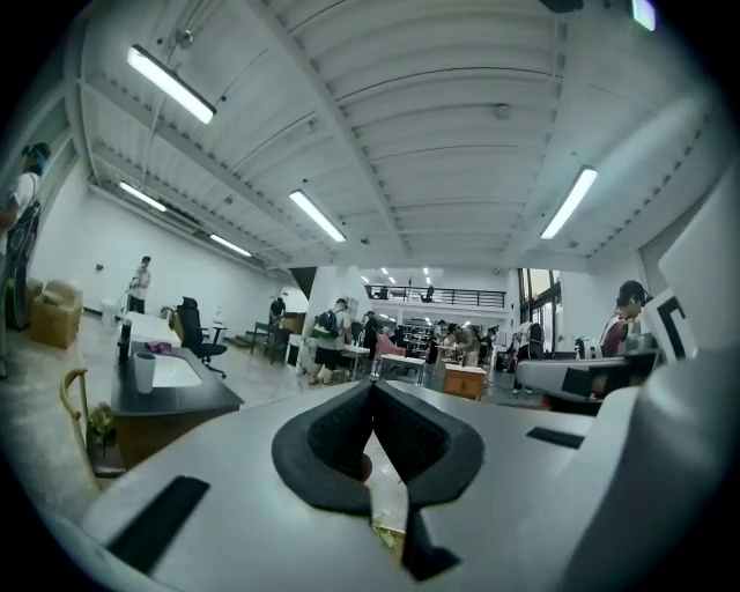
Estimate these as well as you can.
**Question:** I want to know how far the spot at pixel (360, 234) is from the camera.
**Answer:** 120.7 inches

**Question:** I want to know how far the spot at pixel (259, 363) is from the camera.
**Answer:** 122.7 inches

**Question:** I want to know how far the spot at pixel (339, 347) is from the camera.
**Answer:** 109.8 inches

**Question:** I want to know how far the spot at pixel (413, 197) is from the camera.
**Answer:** 78.3 inches

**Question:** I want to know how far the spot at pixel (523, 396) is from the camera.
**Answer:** 93.2 inches

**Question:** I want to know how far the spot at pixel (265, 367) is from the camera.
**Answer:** 119.6 inches

